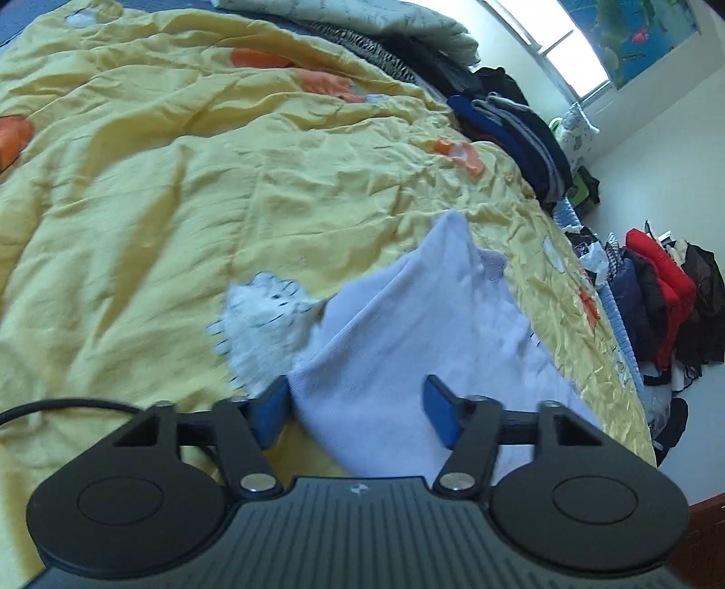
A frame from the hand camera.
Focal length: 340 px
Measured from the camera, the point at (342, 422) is 14.5 centimetres away.
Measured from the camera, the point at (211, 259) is 15.9 centimetres away.
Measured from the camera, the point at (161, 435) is 7.2 centimetres away.
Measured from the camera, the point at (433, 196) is 32.5 centimetres away.
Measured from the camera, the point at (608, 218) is 198.6 centimetres away.
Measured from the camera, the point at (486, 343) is 25.9 centimetres away.
